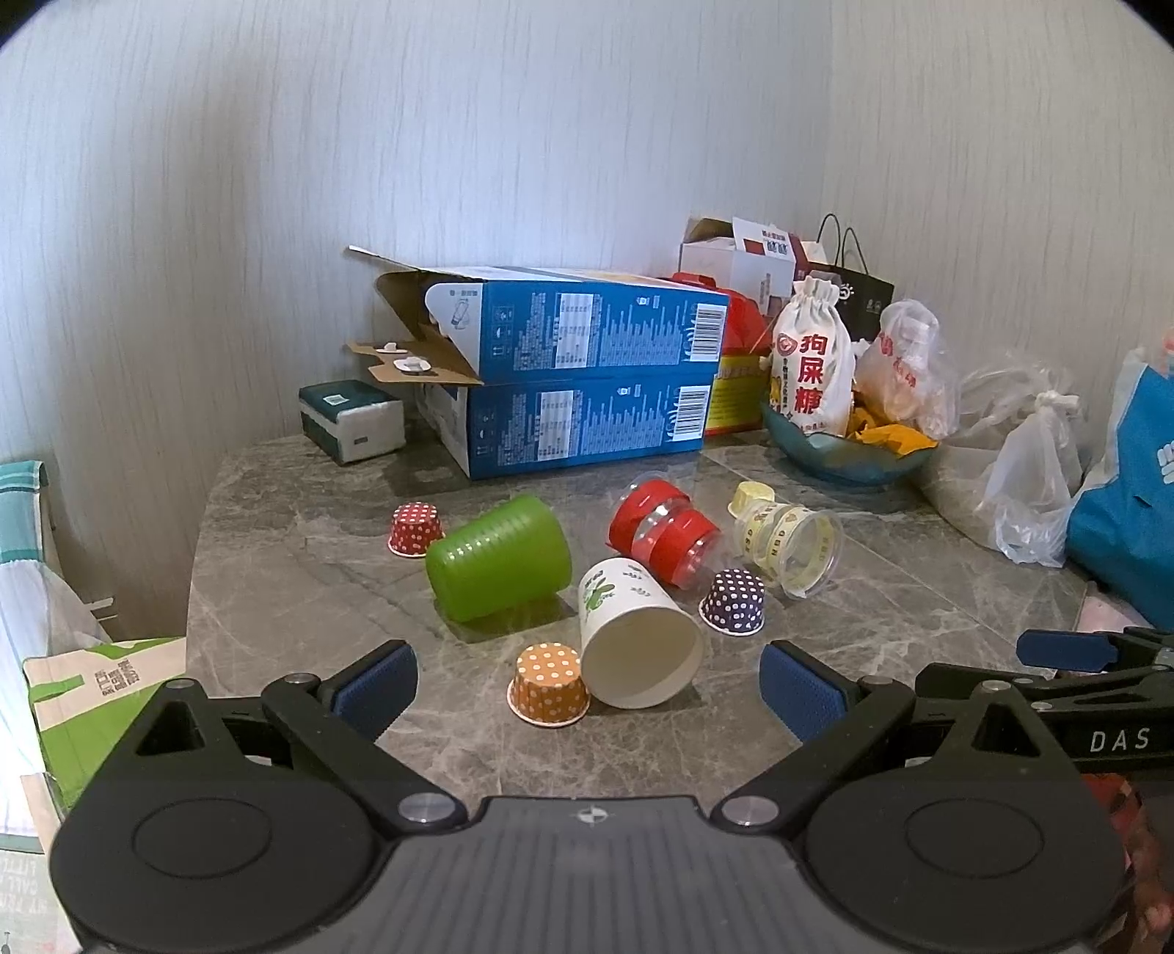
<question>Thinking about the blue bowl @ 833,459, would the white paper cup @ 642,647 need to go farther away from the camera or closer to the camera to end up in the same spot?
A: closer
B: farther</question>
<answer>B</answer>
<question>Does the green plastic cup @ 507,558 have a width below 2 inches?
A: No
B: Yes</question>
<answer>A</answer>
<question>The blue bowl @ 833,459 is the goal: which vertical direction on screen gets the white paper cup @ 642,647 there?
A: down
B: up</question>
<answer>B</answer>
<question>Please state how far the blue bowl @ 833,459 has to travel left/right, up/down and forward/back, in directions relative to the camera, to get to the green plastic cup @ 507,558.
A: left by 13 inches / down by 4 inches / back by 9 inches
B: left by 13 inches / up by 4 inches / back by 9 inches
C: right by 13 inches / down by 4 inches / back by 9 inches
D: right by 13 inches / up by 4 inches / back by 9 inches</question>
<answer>A</answer>
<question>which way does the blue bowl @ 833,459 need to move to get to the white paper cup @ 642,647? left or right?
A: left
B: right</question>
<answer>A</answer>
